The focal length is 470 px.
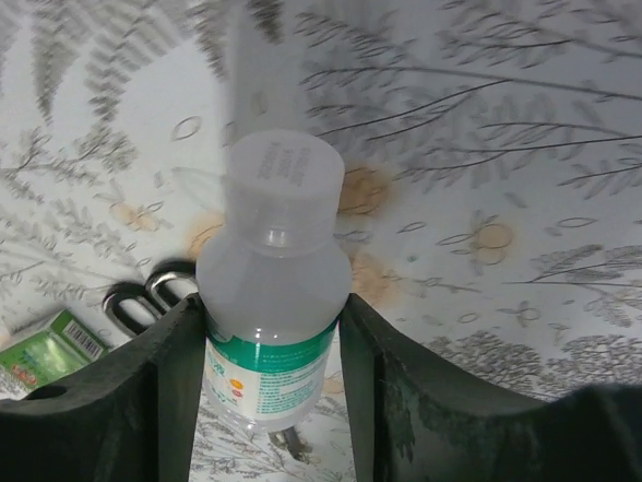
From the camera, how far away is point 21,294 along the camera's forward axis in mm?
219

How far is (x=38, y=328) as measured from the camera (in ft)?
0.72

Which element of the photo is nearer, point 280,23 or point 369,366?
point 369,366

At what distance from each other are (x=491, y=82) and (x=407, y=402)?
0.281ft

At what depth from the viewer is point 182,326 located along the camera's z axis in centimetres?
10.9

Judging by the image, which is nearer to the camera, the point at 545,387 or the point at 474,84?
the point at 474,84

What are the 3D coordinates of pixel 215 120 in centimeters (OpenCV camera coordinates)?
(-3.2, -3.6, 14.1)

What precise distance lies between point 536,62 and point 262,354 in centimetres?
10.0

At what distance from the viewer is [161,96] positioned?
138 mm

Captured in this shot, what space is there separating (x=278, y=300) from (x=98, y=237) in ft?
0.34

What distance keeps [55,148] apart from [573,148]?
161 millimetres

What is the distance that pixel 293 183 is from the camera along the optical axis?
0.10 m

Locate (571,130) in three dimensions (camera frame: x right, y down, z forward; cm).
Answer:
(6.3, -2.8, 12.6)

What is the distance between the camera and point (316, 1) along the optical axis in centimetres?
11.5

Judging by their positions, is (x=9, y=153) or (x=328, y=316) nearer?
(x=328, y=316)

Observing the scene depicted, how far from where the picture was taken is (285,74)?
0.13 metres

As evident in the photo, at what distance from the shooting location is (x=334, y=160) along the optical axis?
0.360 feet

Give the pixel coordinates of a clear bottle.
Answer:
[271, 261]
